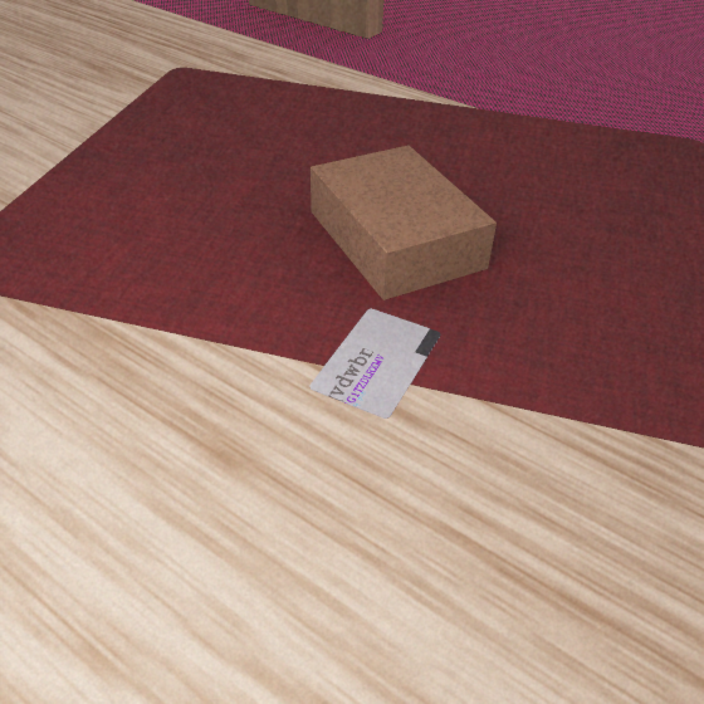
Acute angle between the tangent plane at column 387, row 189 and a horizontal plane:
0°
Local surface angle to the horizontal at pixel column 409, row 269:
90°
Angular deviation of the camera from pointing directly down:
46°
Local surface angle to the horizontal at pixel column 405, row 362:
0°
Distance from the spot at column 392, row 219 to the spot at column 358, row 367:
12 centimetres
